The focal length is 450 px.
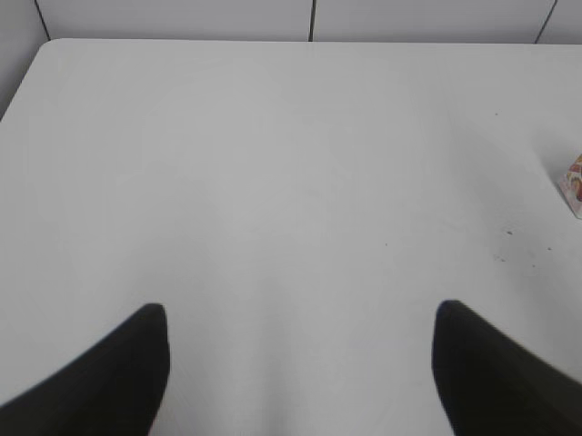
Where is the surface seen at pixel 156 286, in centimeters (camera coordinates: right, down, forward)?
(-11.6, 7.3, 38.9)

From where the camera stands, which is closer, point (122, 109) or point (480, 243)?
point (480, 243)

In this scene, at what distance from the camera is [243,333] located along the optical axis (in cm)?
36.5

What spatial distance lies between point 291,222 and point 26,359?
0.811 feet

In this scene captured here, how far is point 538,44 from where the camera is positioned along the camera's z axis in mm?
726

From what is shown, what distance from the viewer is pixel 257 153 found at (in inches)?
20.16

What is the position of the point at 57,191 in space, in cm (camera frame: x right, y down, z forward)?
(-23.5, -1.2, 45.5)

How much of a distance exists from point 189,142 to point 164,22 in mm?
263

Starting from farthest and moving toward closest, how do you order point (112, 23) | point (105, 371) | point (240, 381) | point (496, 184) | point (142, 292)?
point (112, 23) > point (496, 184) > point (142, 292) > point (240, 381) > point (105, 371)

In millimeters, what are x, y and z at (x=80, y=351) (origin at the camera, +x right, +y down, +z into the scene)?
(-163, 115, 349)

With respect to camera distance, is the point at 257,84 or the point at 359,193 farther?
the point at 257,84

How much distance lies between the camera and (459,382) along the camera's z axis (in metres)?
0.10

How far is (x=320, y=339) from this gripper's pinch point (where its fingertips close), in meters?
0.26

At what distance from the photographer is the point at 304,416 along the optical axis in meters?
0.33

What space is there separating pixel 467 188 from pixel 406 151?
0.08 meters

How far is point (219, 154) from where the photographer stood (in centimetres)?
50.6

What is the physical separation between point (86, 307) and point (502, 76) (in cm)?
61.5

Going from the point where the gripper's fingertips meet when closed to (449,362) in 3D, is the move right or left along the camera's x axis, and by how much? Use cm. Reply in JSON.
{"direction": "right", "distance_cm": 3.5}

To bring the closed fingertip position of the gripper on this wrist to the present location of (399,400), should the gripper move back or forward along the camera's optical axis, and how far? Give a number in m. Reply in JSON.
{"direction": "forward", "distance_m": 0.218}

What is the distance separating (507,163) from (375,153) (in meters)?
0.16

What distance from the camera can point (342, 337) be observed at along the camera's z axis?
36.9cm

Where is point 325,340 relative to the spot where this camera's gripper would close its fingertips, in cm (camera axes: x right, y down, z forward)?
(2.5, 7.7, 24.6)

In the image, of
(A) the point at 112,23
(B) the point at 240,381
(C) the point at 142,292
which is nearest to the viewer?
(B) the point at 240,381

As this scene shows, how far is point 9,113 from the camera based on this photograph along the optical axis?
1.740 feet

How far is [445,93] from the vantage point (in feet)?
2.03

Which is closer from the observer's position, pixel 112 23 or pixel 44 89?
pixel 44 89

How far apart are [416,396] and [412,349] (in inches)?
1.46
